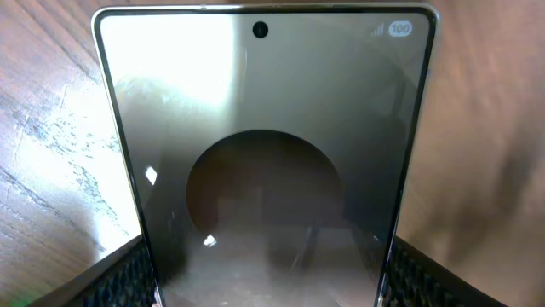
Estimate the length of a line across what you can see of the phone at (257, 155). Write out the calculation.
Real size ~ 8.2 cm
Edge pixels: (123, 155), (410, 155)
Apparent size = 410 - 123 = 287 px
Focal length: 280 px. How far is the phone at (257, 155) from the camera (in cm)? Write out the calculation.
Depth = focal length * real size / apparent size = 280 * 8.2 / 287 = 8.0 cm
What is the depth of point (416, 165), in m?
0.224
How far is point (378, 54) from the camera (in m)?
0.069
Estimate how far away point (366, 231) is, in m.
0.088
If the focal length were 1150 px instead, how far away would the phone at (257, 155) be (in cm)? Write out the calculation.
Depth = focal length * real size / apparent size = 1150 * 8.2 / 287 = 32.9 cm
